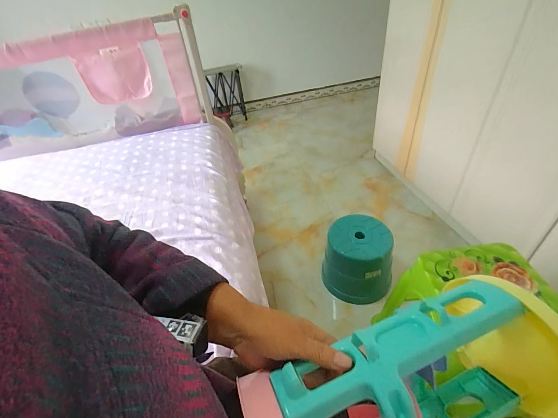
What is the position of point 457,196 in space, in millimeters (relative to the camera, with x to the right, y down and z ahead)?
(898, -63, 1424)

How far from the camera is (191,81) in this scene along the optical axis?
1208 millimetres

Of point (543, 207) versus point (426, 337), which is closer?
point (426, 337)

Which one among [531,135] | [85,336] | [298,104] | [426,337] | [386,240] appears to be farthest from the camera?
[298,104]

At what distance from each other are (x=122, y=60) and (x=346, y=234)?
1114 millimetres

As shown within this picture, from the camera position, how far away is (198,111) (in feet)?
4.22

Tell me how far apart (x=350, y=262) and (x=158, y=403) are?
968 millimetres

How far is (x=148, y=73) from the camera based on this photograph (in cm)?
112.5

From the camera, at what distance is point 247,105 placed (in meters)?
2.62

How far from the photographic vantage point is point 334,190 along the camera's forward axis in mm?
1744

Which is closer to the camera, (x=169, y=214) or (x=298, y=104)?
(x=169, y=214)

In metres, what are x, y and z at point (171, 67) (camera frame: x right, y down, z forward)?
(-0.438, -0.579, 1.154)

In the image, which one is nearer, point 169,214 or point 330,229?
point 169,214

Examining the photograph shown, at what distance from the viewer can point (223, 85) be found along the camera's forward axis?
7.747 feet

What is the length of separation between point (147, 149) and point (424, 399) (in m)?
1.16

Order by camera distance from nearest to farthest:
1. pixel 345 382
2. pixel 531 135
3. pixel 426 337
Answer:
pixel 345 382, pixel 426 337, pixel 531 135

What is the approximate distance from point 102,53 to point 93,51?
0.03 m

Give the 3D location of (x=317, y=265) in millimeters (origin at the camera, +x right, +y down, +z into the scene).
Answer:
(176, 258, 1297)

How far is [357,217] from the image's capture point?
3.787 feet

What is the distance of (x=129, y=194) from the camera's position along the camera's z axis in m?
0.94

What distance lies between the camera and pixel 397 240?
1356mm

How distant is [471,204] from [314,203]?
781mm

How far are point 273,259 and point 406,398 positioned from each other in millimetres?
1151
